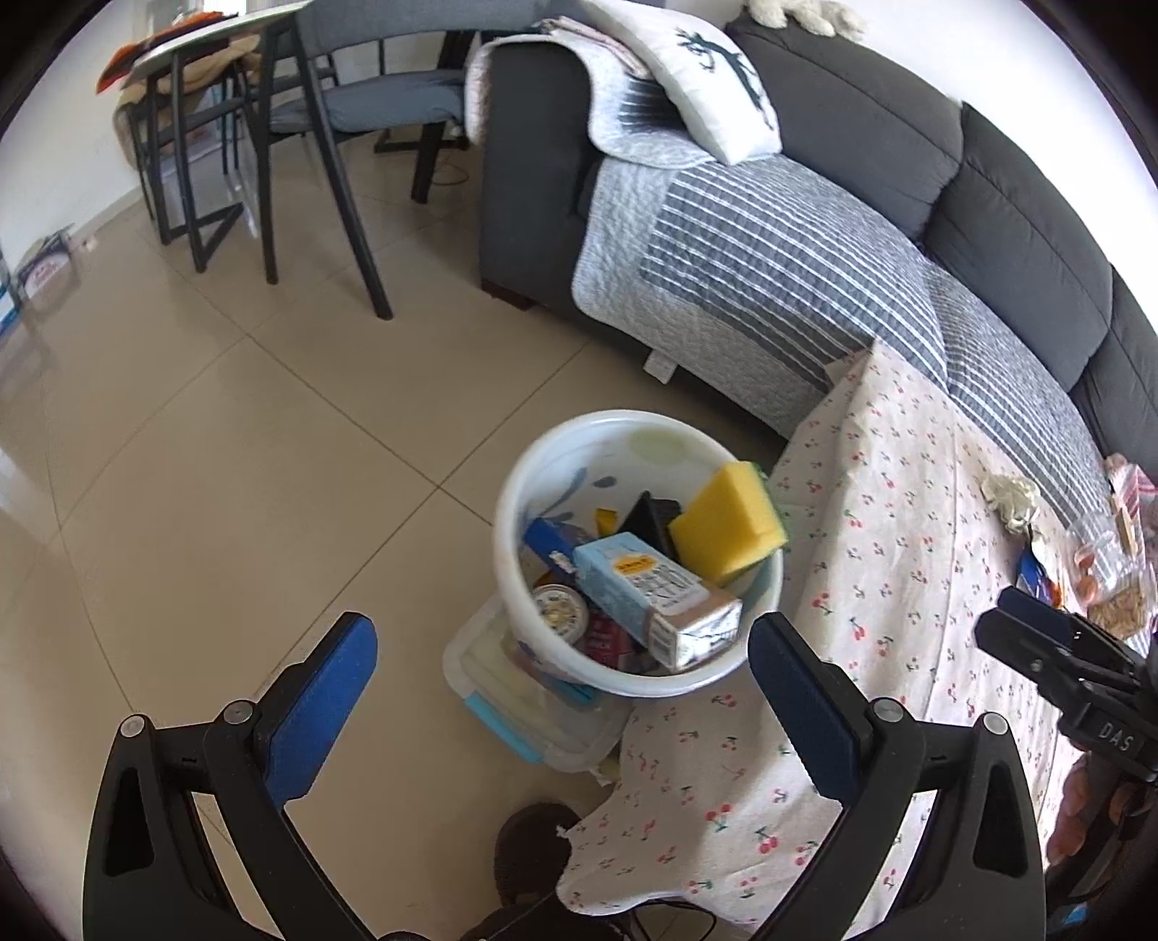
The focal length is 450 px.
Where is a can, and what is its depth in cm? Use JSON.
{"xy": [557, 608], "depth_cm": 31.4}
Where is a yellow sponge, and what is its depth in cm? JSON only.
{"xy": [727, 524], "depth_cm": 27.0}
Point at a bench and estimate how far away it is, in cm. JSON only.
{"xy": [904, 579], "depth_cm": 26.7}
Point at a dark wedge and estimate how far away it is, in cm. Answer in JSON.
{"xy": [647, 514], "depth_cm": 34.9}
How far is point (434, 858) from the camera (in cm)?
37.1
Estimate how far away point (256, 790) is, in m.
0.042
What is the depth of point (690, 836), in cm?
18.2
